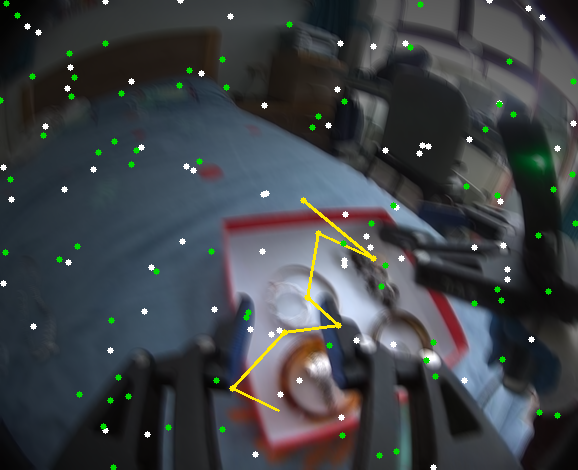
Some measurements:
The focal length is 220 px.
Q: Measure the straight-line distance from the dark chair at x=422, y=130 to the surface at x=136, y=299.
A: 39.5 inches
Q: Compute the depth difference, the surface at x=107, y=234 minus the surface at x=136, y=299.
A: 1.9 inches
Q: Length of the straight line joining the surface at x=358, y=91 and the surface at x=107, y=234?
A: 58.8 inches
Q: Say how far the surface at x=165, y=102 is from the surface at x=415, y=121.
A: 45.2 inches
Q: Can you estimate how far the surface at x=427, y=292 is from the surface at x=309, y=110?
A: 64.7 inches
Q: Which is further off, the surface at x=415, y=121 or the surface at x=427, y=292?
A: the surface at x=415, y=121
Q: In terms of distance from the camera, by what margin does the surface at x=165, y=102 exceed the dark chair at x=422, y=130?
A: 5.1 inches
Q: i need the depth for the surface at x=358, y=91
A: 44.3 inches
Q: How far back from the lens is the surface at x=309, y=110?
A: 57.4 inches
